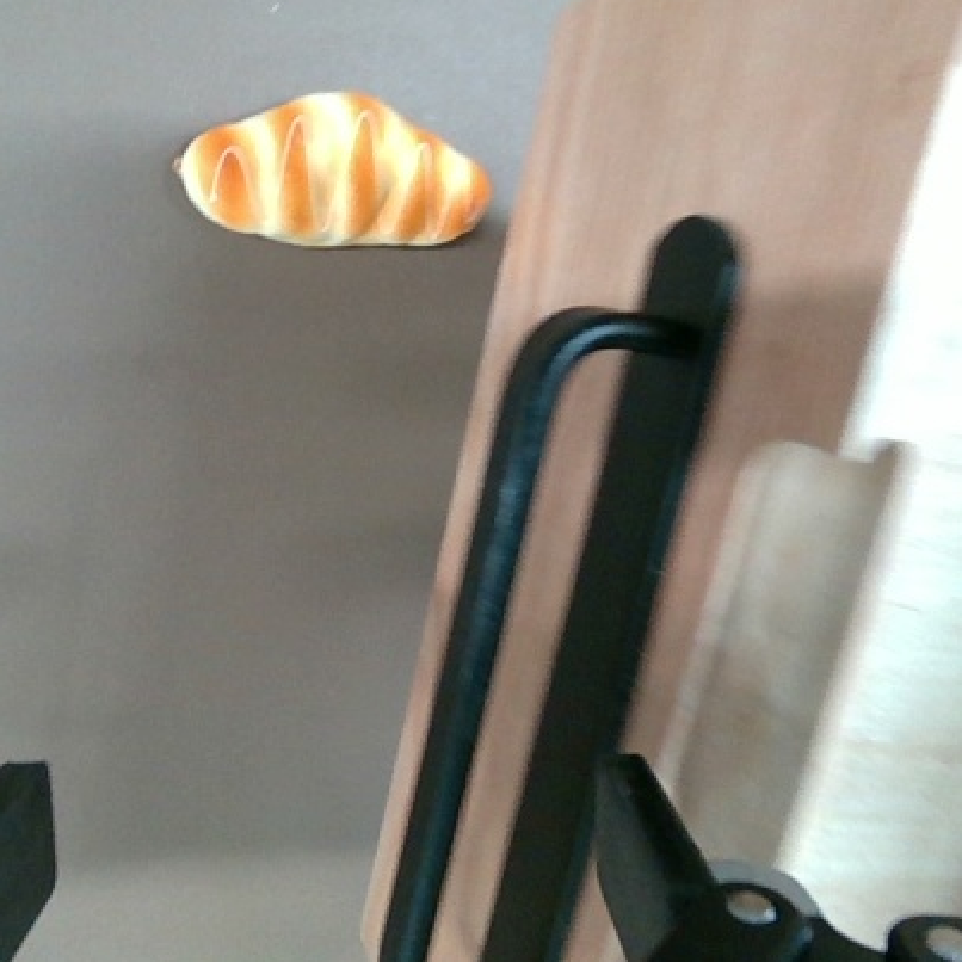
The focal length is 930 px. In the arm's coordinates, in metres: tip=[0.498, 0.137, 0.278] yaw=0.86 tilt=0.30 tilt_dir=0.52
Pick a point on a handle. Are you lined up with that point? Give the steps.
Handle: pixel (586, 609)
Where the gripper would land: (186, 398)
Offset right in the picture ≈ 0.061 m
Offset up in the picture ≈ 0.005 m (measured parallel to the ground, though from here the point appears below the landing spot)
Picture right, in the arm's axes = (cos(yaw), sin(yaw)) = (cos(0.86), sin(0.86)) = (0.652, 0.758)
Picture up, in the arm's axes = (-sin(yaw), cos(yaw)) = (-0.758, 0.652)
Move = offset right * picture right + offset up * picture up = 0.061 * (0.652, 0.758) + 0.005 * (-0.758, 0.652) = (0.036, 0.049) m
Goal = tip + move = (0.498, 0.137) + (0.036, 0.049) = (0.534, 0.186) m
Distance to move = sqrt(0.036^2 + 0.049^2) = 0.061 m
Lined up (within 0.02 m)? 0.061 >= 0.02, so no
